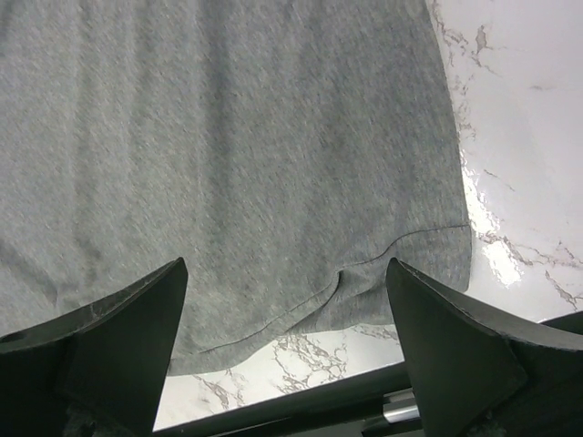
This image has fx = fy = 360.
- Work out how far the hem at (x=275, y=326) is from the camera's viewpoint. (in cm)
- 28.1 cm
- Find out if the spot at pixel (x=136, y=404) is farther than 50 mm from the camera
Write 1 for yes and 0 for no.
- 1
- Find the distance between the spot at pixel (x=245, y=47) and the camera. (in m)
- 0.224 m
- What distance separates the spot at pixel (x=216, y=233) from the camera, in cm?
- 27.0 cm
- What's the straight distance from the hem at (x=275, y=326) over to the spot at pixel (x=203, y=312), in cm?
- 6.3 cm
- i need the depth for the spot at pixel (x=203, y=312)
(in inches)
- 11.7 in
